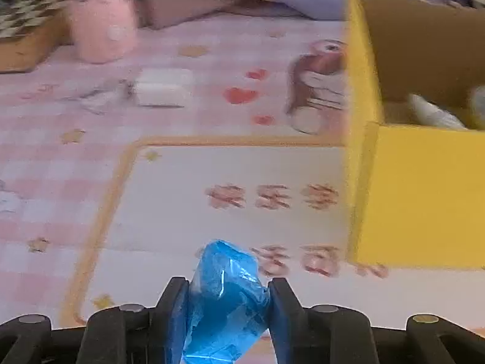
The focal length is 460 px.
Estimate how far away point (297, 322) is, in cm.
9.9
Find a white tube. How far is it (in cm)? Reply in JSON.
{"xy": [434, 113], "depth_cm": 38.0}
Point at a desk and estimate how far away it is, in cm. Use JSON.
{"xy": [8, 152], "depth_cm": 44.1}
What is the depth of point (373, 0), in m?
0.380
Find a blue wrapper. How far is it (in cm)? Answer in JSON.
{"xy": [222, 312], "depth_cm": 12.9}
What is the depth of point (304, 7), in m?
0.606
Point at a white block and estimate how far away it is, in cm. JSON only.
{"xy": [161, 87], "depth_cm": 45.8}
